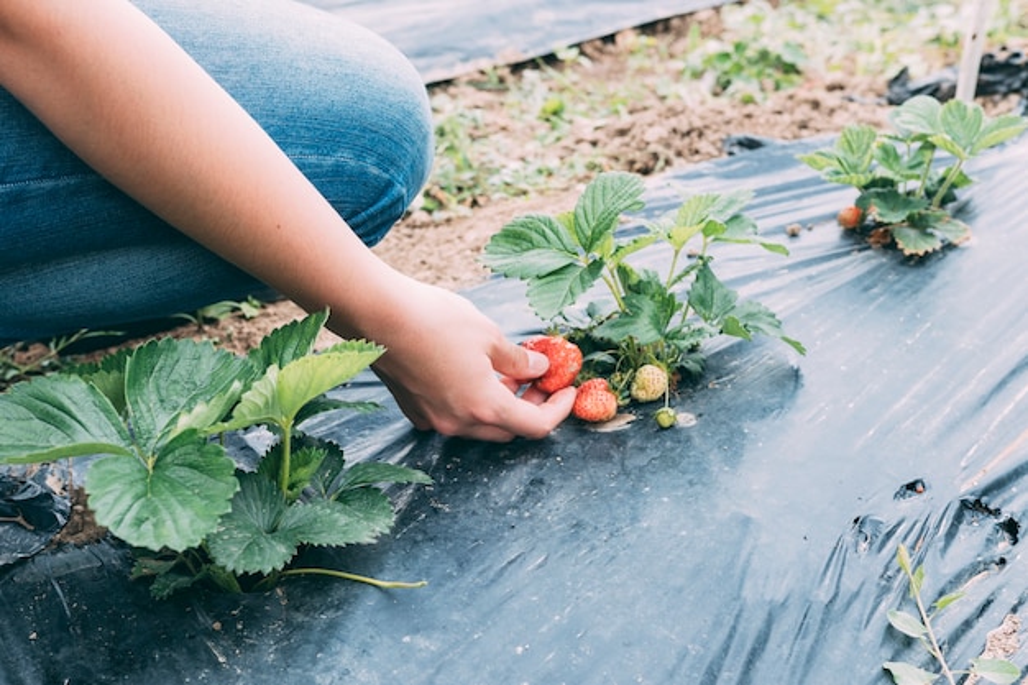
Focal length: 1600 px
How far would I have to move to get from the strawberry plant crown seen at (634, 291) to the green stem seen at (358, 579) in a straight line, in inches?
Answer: about 12.9 inches
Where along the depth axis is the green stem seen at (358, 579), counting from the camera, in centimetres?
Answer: about 100.8 centimetres
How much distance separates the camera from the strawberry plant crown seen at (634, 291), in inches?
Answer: about 47.3 inches
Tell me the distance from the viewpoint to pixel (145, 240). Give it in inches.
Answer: about 41.8 inches
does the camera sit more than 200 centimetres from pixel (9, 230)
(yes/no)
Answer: no
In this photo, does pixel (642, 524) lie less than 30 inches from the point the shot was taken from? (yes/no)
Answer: no
